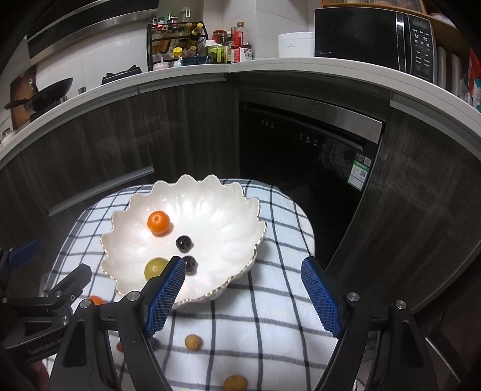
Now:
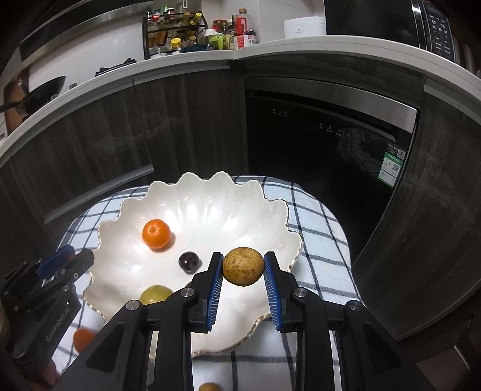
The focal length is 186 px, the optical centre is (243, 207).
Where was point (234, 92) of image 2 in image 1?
[228, 102]
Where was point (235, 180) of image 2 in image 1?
[224, 181]
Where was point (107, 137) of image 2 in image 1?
[113, 139]
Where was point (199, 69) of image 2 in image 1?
[198, 81]
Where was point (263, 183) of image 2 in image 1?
[247, 186]
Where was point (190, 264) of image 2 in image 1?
[184, 245]
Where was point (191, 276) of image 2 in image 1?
[185, 254]
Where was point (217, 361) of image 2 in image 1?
[201, 318]
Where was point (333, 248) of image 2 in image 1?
[299, 238]
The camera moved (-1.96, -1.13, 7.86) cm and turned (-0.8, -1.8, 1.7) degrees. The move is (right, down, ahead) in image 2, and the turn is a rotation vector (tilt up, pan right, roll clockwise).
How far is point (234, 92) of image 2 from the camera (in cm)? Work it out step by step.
Match in image 1: (228, 102)
Lens distortion: too large to triangulate
Estimated depth ≈ 63.4 cm
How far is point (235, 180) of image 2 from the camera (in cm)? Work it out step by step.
Match in image 1: (224, 181)
Lens distortion: small
Corrected for the turn = (224, 181) rotated by (0.8, 1.8, -1.7) degrees = (229, 179)
Parallax in x = 229 - 235 = -6 px, too small to triangulate
Estimated depth ≈ 40.6 cm
